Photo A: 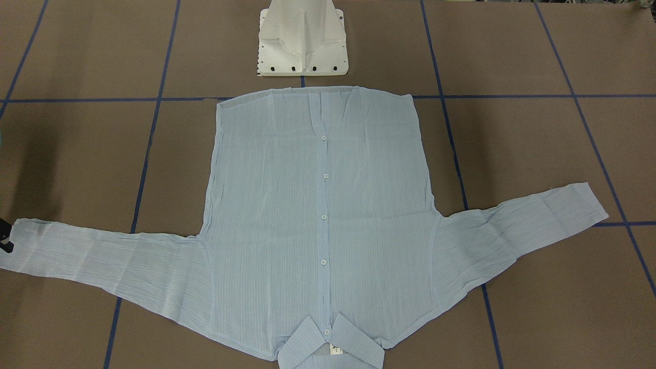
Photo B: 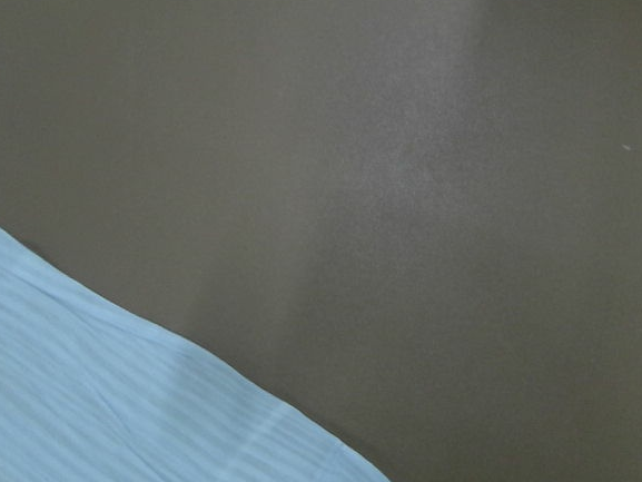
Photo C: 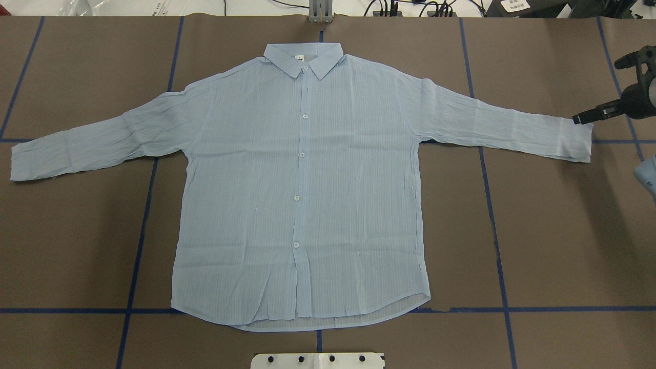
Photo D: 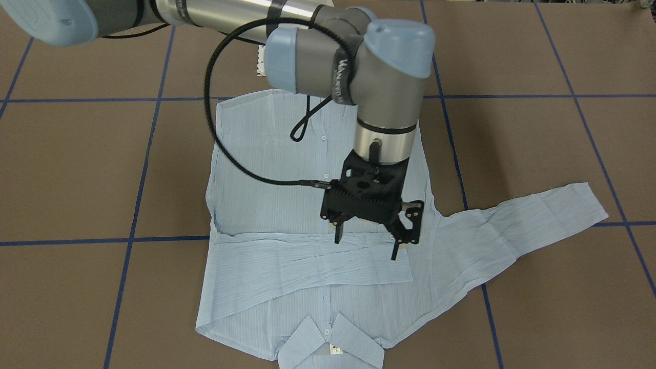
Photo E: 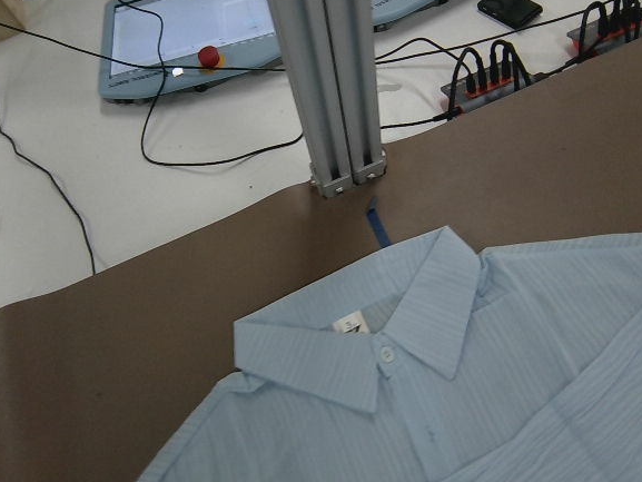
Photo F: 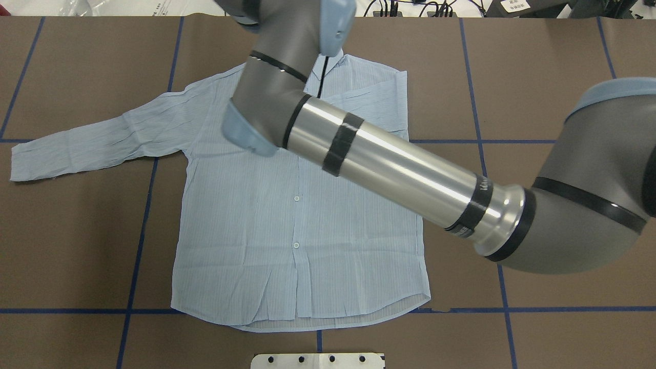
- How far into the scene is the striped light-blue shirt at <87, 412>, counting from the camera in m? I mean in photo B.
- ~0.201 meters.
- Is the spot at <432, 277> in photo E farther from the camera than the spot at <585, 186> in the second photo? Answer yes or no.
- Yes.
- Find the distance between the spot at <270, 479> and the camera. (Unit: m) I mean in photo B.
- ~0.195 meters.
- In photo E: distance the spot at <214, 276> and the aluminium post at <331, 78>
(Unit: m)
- ~0.212 meters.
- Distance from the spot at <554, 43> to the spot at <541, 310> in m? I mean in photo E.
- ~0.415 meters.
